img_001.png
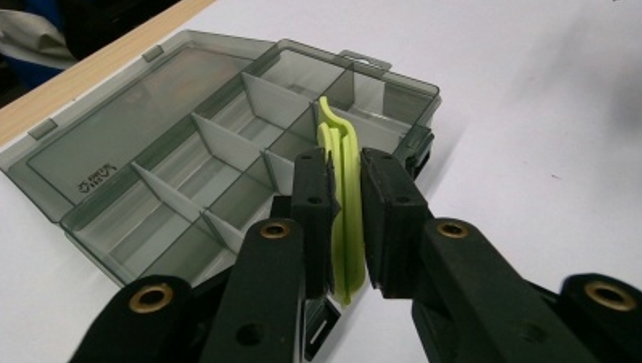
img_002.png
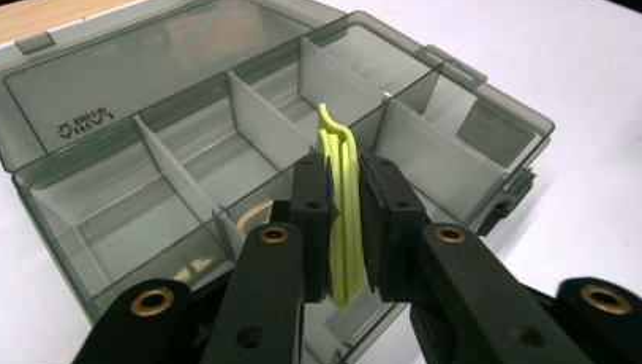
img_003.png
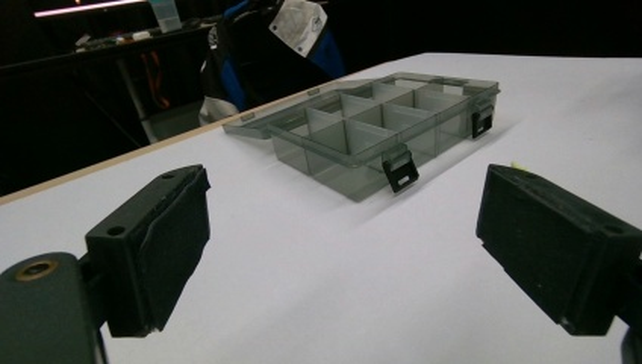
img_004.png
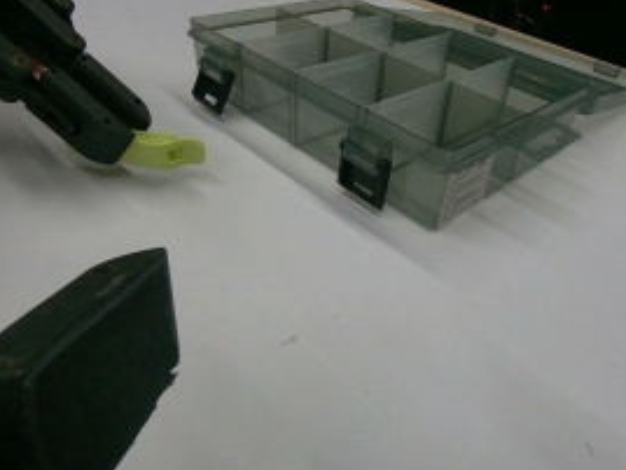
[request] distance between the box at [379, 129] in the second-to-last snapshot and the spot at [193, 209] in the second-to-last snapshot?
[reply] My estimate is 20.5 cm.
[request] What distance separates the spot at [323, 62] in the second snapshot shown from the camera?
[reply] About 18.5 cm.
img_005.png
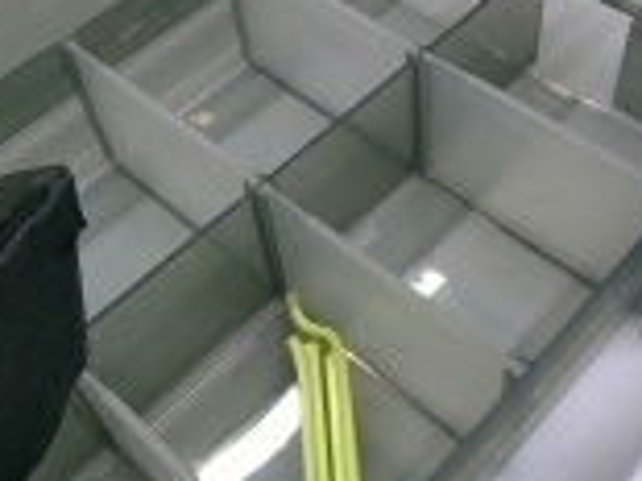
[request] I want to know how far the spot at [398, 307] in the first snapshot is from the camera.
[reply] It's about 18.2 cm away.
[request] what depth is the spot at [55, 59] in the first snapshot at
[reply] I'd estimate 83.3 cm.
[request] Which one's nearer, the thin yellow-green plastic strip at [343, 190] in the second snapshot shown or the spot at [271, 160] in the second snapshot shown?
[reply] It's the thin yellow-green plastic strip at [343, 190] in the second snapshot shown.
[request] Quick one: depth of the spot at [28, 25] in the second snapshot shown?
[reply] The camera is 27.6 cm from the spot at [28, 25] in the second snapshot shown.
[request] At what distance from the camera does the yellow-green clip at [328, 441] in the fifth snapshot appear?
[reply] It's roughly 18.2 cm from the lens.
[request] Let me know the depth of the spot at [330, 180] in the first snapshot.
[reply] Estimated at 9.2 cm.
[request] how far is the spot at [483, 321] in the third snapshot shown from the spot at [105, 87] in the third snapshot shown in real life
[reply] It's about 169.6 cm.
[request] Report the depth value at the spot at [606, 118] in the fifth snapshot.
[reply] It's 23.0 cm away.
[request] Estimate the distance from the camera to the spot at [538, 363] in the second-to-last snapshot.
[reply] Depth: 16.5 cm.
